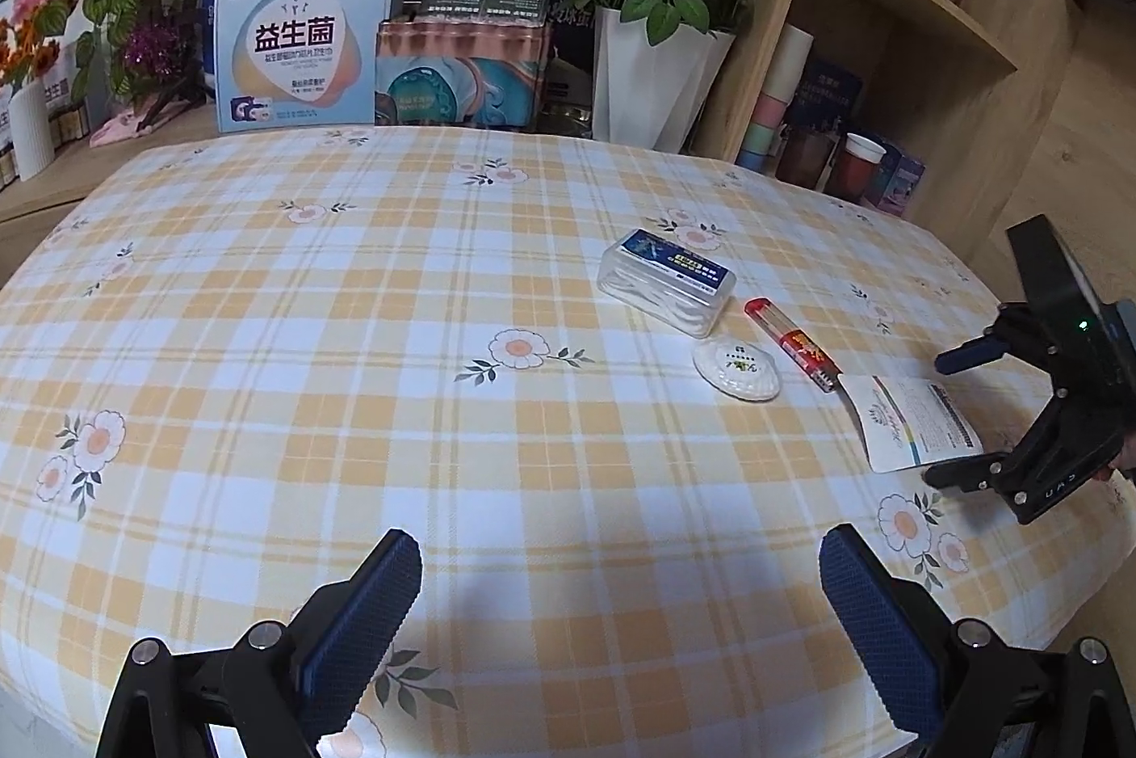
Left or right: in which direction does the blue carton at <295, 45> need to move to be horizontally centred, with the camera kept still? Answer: right
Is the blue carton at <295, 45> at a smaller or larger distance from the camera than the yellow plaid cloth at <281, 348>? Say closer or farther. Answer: farther
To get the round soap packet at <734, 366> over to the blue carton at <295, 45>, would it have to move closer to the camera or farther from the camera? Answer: farther
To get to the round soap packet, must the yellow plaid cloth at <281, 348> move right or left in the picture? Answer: right
